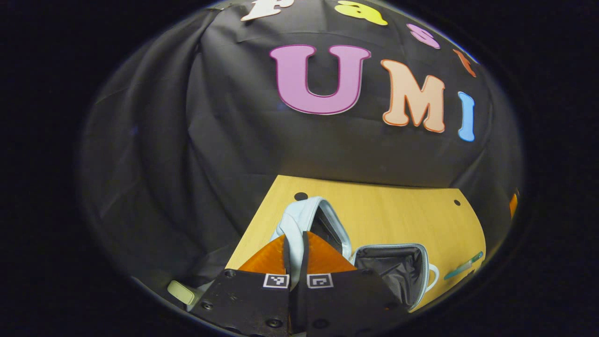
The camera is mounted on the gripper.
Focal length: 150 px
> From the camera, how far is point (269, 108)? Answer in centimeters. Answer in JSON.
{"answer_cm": 47.4}
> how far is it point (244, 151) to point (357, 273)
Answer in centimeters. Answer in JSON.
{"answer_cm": 62.9}
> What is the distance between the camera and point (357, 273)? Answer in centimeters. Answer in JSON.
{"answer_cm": 6.3}
